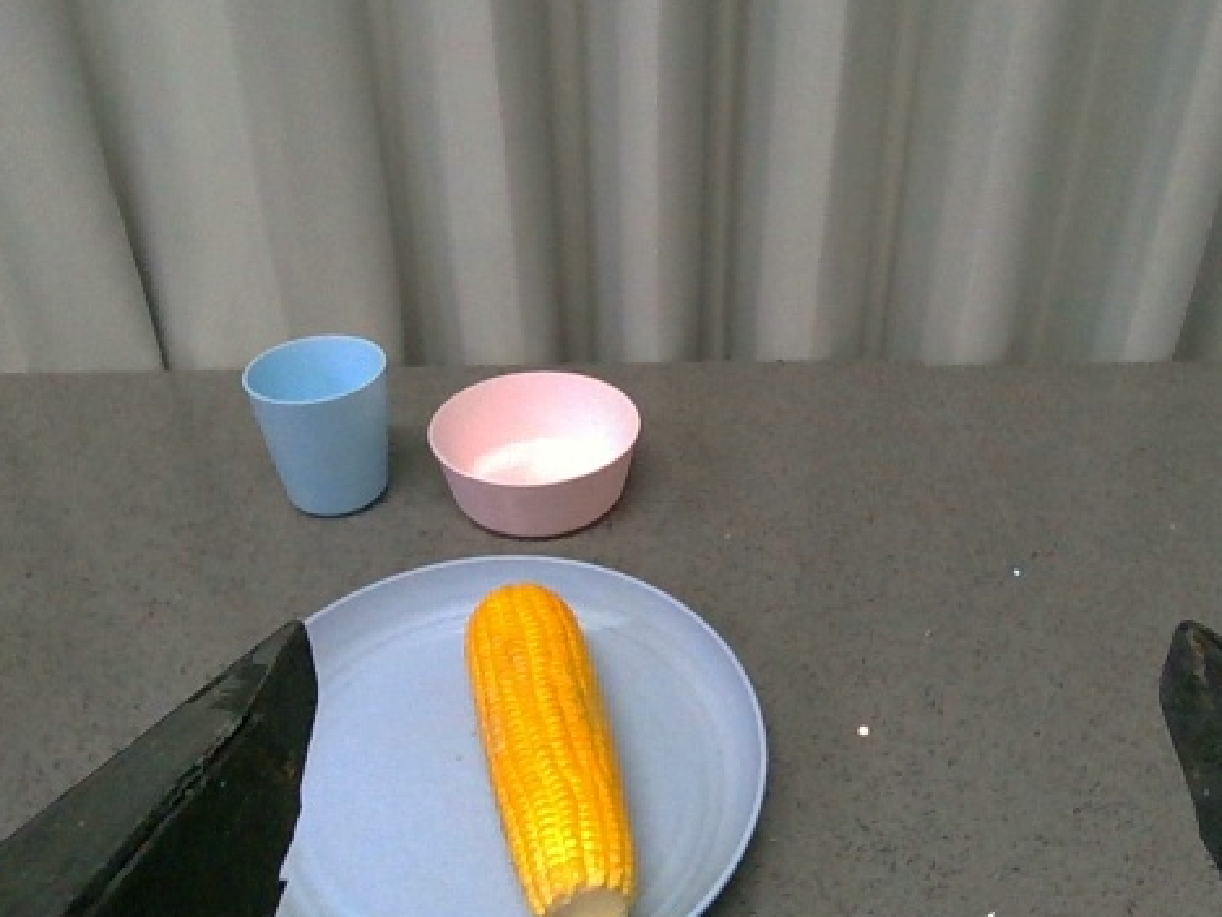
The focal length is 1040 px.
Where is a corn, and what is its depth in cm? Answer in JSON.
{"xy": [545, 735], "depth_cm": 38.3}
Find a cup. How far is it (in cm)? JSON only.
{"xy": [308, 431], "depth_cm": 54.9}
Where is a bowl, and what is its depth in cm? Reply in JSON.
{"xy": [535, 444], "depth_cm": 63.9}
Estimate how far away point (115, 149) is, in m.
0.679
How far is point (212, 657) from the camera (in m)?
0.492
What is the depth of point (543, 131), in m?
0.696
